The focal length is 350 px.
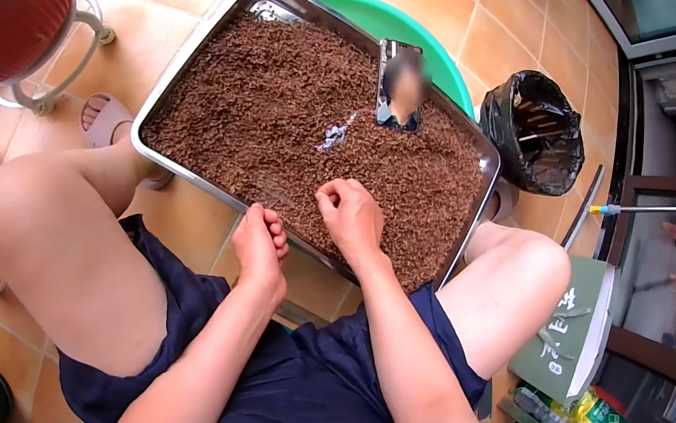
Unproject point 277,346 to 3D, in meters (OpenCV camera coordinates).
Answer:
(-0.076, 0.177, 0.426)

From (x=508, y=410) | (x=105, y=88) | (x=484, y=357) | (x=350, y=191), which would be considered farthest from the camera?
(x=508, y=410)

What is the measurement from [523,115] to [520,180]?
253mm

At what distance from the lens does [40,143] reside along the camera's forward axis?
0.566 metres

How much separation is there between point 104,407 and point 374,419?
0.988ft

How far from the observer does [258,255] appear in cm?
38.1

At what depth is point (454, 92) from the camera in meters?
0.676

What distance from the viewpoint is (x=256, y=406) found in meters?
0.316

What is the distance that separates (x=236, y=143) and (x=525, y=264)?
45.4 centimetres

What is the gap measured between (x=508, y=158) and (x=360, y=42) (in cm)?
35.9

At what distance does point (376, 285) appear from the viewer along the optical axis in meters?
0.433

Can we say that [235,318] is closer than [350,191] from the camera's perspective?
Yes

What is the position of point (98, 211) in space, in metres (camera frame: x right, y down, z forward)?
(-0.241, -0.009, 0.294)

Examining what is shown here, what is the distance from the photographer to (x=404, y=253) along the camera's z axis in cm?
60.3

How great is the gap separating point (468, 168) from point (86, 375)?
0.698 meters

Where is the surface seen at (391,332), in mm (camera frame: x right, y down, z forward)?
(70, 144, 405)

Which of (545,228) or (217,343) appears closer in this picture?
(217,343)

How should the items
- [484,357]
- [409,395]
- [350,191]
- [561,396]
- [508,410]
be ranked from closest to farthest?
[409,395]
[484,357]
[350,191]
[561,396]
[508,410]

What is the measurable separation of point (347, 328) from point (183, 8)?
0.789 m

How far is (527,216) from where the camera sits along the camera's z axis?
3.252 ft

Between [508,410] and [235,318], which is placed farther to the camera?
[508,410]

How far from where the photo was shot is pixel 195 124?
0.491m

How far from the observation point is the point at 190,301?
1.092 ft
